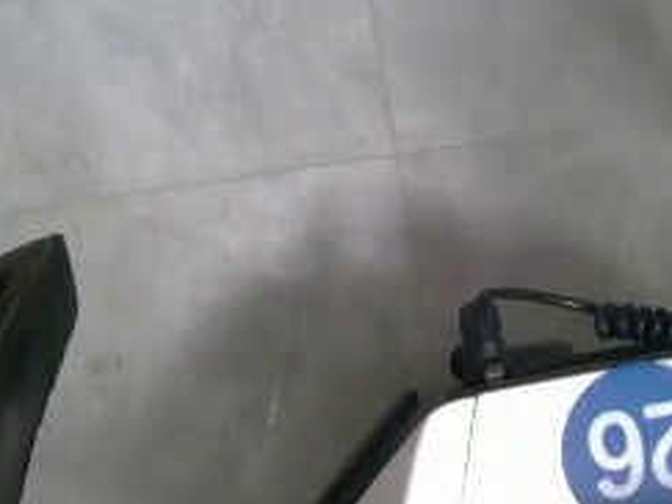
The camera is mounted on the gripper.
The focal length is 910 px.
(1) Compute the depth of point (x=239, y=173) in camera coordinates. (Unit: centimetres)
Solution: 71.8
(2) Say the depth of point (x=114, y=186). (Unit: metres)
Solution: 0.707
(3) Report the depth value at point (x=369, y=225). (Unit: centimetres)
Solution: 72.6
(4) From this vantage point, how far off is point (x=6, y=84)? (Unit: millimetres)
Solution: 705
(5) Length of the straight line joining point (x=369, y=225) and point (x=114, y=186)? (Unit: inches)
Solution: 7.9
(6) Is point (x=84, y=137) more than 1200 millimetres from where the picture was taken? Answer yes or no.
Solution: no
